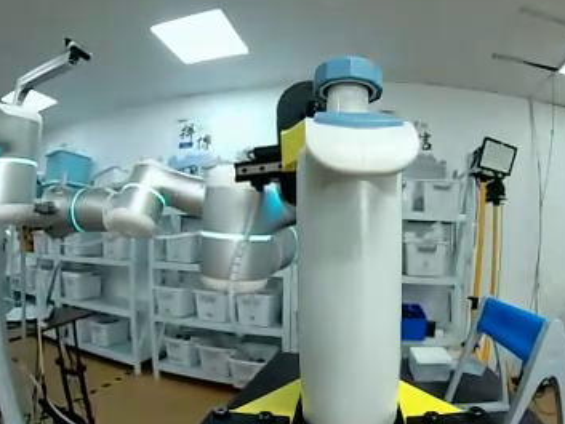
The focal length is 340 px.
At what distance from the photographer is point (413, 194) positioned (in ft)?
7.121

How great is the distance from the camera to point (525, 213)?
2.329m

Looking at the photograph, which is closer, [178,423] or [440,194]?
[178,423]

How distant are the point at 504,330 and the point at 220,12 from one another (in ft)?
7.660

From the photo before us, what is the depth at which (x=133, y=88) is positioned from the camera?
313.5 centimetres

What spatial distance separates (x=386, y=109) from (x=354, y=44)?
70.0 cm

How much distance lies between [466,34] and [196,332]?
10.382 feet

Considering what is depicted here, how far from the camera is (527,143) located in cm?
239.7

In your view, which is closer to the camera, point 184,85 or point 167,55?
point 167,55

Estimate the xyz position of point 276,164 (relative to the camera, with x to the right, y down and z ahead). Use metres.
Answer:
(-0.006, -0.039, 0.272)

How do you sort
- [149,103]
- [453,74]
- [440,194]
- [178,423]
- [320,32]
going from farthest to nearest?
1. [149,103]
2. [453,74]
3. [320,32]
4. [440,194]
5. [178,423]

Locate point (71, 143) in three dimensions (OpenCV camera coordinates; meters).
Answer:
(-2.818, -0.984, 3.765)

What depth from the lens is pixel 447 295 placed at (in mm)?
2424

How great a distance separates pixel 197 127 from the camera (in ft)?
10.583

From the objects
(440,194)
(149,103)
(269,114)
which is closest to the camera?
(440,194)

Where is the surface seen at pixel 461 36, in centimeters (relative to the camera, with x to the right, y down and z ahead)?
(116.9, -130.7, 191.6)

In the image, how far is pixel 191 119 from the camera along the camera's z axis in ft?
10.706

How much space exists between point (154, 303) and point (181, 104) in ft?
6.503

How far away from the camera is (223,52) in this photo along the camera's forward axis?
249.1 centimetres

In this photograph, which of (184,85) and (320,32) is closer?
(320,32)

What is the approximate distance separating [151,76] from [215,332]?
7.924 ft

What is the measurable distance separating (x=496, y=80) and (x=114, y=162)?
12.797 ft

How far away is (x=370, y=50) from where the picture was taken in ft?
7.743
